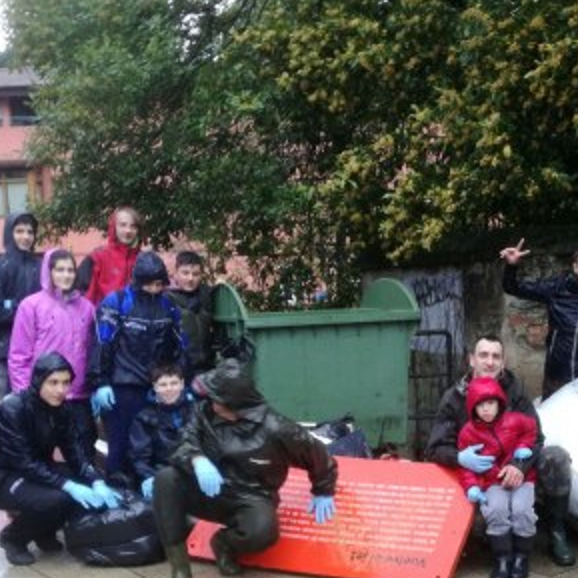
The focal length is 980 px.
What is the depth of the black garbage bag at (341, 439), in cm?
582.4
